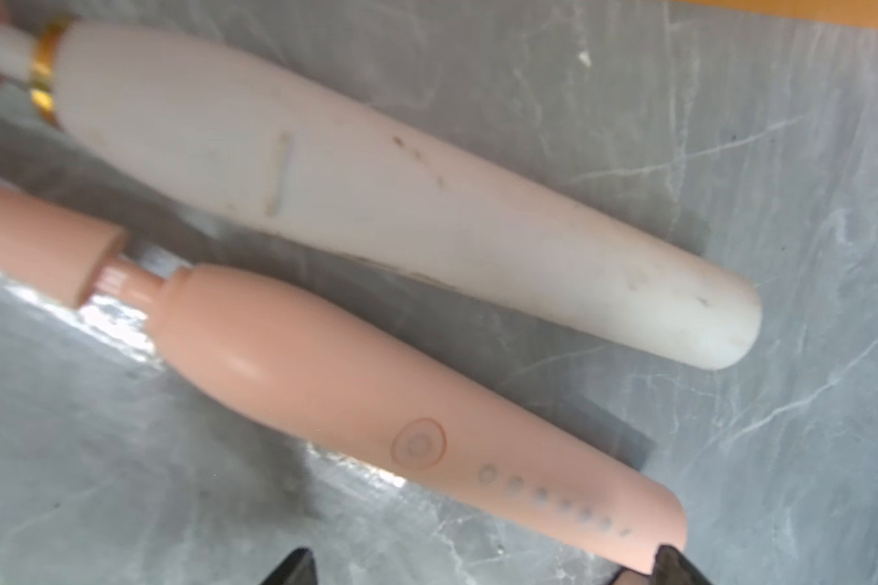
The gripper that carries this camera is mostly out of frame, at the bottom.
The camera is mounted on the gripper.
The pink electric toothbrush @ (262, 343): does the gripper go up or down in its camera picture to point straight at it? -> Up.
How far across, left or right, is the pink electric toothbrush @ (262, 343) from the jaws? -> 3.7 cm left.
